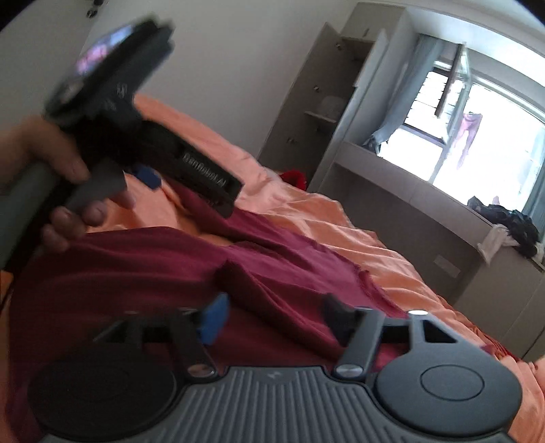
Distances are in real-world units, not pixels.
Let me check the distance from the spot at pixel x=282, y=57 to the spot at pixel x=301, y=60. 0.20 m.
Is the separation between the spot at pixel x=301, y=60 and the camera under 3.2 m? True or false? True.
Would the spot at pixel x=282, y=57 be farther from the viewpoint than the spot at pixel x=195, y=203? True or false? True.
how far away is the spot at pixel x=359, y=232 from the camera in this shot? 0.72 m.
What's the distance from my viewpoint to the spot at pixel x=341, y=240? 0.58 m.
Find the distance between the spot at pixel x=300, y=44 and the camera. 1.68 m.
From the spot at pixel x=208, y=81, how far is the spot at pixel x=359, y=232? 1.50 m.
